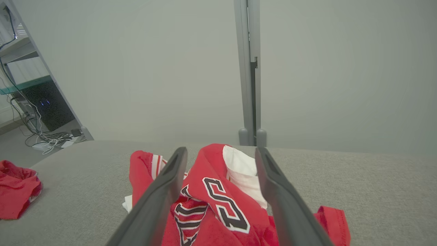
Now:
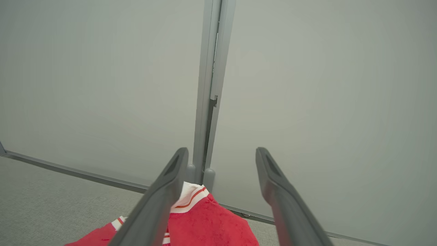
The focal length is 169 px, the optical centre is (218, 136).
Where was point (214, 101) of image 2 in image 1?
[255, 63]
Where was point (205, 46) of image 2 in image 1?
[238, 18]
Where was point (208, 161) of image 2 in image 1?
[258, 124]
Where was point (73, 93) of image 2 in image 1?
[142, 91]
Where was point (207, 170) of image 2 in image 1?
[259, 130]
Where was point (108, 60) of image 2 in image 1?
[163, 56]
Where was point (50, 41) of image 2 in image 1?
[119, 54]
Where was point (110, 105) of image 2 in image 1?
[170, 94]
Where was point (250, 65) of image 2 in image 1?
[282, 22]
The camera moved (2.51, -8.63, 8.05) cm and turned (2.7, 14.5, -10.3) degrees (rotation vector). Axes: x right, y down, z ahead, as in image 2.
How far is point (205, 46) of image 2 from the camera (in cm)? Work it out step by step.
Same point in image 1: (238, 18)
Lens distortion: small
With the camera's turn undone = (238, 18) rotated by (-2.7, -14.5, 10.3) degrees = (215, 32)
Shift in y = 32 - 46 = -14 px
Pixels from centre = 32 - 136 = -104 px
Depth = (focal length * move down - pixels from centre * move ahead) / shift = (169 * (-8.63) - (-104) * 8.05) / (-14) = (-1458.47 - (-837.2)) / (-14) = -621.27 / (-14) = 44.4 cm
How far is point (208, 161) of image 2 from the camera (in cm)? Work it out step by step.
Same point in image 1: (258, 124)
Lens distortion: small
With the camera's turn undone = (258, 124) rotated by (-2.7, -14.5, 10.3) degrees = (215, 136)
Shift in y = 136 - 161 = -25 px
Pixels from centre = 136 - 136 = 0 px
Depth = (focal length * move down - pixels from centre * move ahead) / shift = (169 * (-8.63) - 0 * 8.05) / (-25) = (-1458.47 - 0) / (-25) = -1458.47 / (-25) = 58.3 cm
